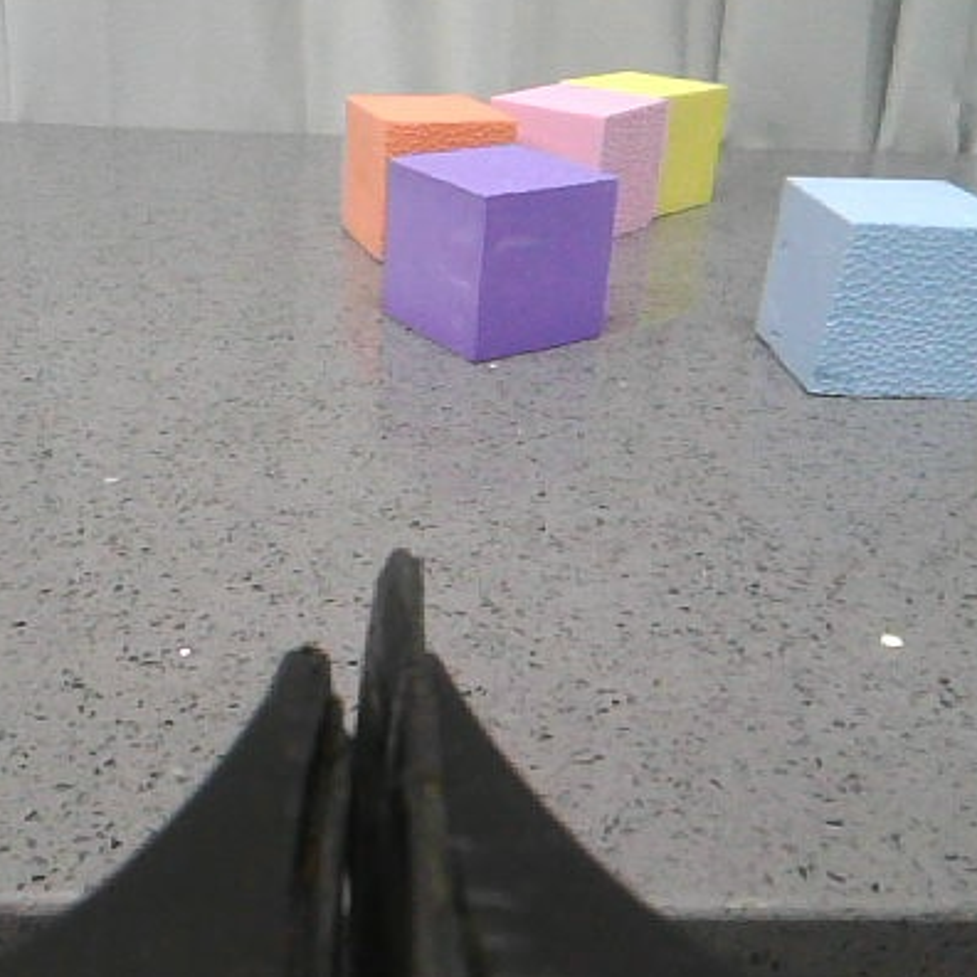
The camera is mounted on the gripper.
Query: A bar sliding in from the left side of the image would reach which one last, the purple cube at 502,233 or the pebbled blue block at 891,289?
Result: the pebbled blue block
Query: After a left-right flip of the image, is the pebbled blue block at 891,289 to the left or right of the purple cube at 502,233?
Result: left
